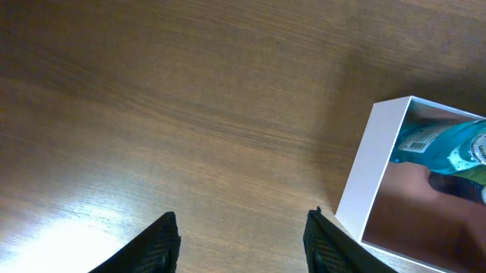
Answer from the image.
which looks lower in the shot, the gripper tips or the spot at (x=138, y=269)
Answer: the spot at (x=138, y=269)
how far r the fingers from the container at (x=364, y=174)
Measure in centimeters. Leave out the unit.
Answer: 29.7
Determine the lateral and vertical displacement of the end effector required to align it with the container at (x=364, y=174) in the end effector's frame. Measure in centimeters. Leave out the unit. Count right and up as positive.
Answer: 16.7, -12.4
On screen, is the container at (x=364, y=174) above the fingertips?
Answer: yes
